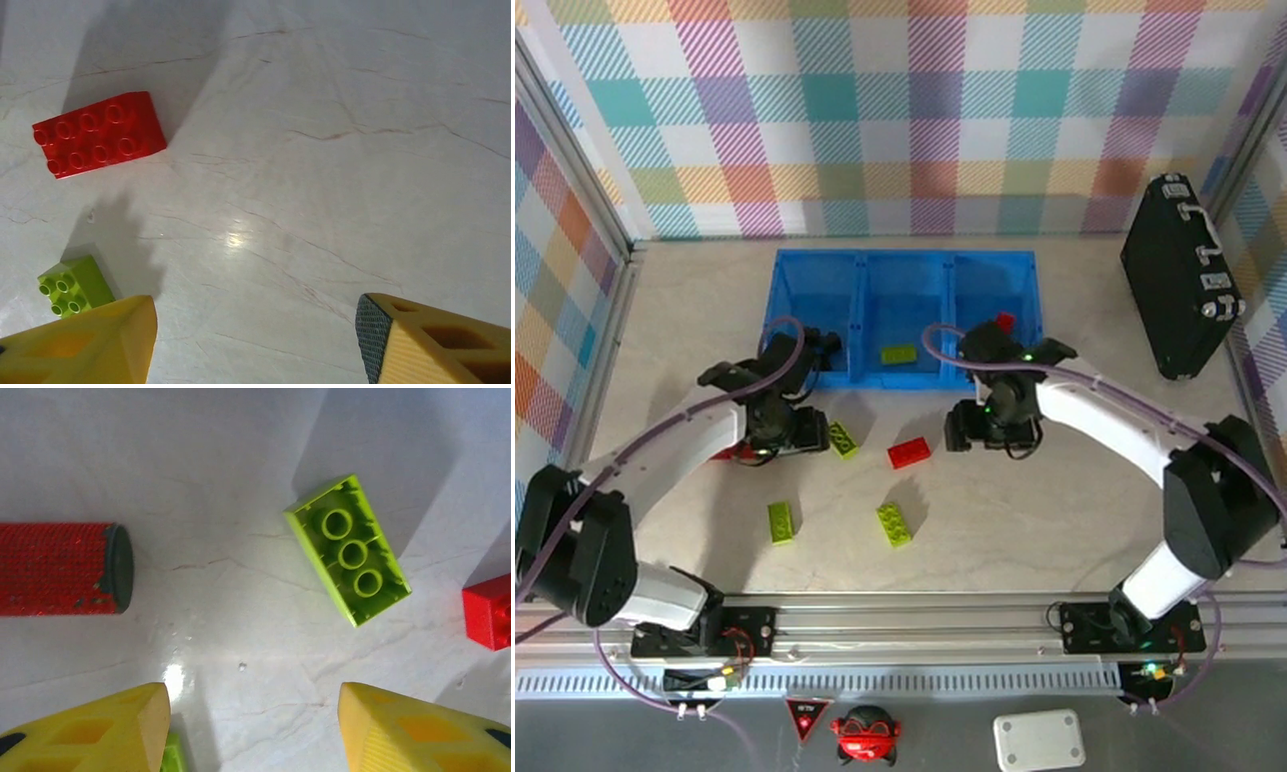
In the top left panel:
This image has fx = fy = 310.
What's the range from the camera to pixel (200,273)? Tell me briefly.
Measured from the camera, pixel (200,273) is 19.7 cm away.
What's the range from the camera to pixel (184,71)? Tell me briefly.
Measured from the camera, pixel (184,71) is 15.7 cm away.
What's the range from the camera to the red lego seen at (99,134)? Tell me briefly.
Measured from the camera, the red lego seen at (99,134) is 15.8 cm away.
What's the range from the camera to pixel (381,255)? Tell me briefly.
Measured from the camera, pixel (381,255) is 16.6 cm away.
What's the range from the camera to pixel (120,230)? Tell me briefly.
Measured from the camera, pixel (120,230) is 20.1 cm away.
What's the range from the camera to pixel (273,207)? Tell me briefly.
Measured from the camera, pixel (273,207) is 17.1 cm away.
